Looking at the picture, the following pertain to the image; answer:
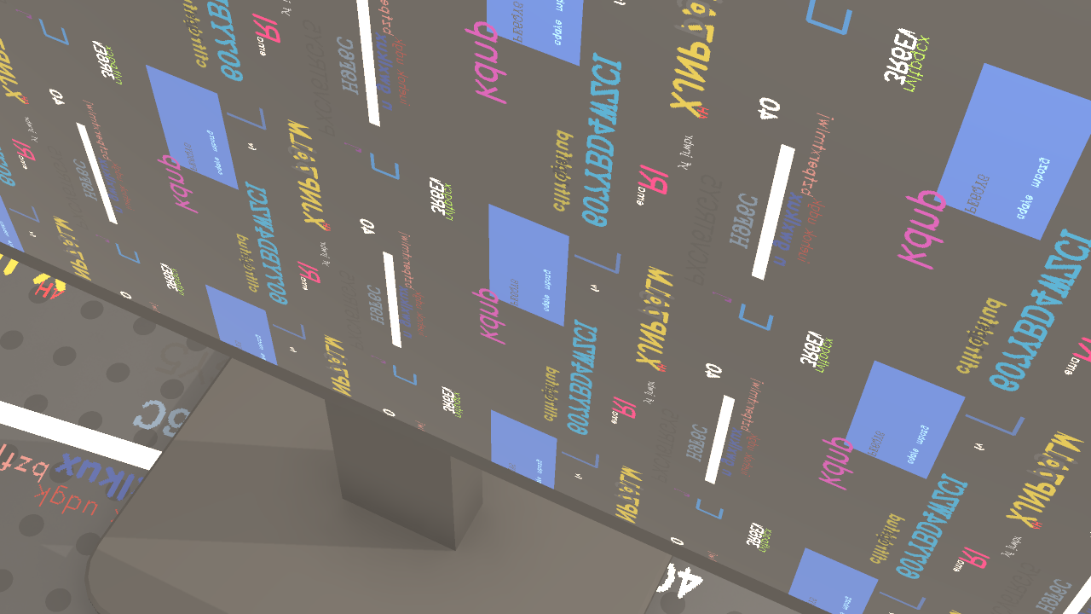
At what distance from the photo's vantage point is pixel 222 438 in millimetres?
696

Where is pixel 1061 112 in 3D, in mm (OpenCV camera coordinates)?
(104, -39, 320)

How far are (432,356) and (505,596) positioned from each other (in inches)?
6.75

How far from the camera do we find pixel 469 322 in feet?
1.624

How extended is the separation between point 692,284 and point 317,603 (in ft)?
0.969

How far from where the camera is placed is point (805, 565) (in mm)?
517

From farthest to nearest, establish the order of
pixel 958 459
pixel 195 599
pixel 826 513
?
pixel 195 599, pixel 826 513, pixel 958 459

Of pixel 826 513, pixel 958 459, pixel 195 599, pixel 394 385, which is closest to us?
pixel 958 459

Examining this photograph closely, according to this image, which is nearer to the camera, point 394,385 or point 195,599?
point 394,385

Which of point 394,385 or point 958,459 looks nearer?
point 958,459

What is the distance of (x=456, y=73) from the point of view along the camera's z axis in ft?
1.316

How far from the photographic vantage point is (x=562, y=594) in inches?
25.95

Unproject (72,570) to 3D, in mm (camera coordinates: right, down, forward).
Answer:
(-200, 111, 671)

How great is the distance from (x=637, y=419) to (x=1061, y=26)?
0.221m

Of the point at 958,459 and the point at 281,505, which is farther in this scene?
the point at 281,505

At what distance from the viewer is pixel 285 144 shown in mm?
464

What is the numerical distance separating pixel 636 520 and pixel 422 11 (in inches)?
8.84

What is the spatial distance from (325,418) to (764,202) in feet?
1.183

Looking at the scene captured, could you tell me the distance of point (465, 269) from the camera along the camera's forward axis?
0.471 meters

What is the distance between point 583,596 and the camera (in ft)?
2.162

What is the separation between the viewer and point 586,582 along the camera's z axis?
2.174 feet

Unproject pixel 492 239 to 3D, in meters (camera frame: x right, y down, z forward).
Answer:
(-0.015, -0.019, 0.452)

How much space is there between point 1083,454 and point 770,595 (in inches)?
6.55
